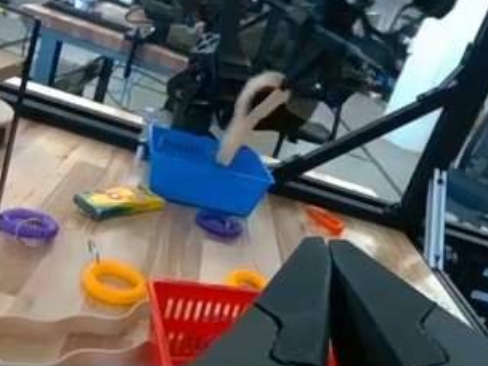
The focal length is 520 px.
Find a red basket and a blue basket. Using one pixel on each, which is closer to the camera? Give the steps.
Red basket: pixel (196, 309), depth ≈ 35.5 cm
Blue basket: pixel (188, 180), depth ≈ 60.9 cm
Depths: 35.5 < 60.9
Closer to the camera: red basket
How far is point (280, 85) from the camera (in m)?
0.63
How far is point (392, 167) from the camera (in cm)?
84.2
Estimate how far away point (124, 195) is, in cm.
55.9
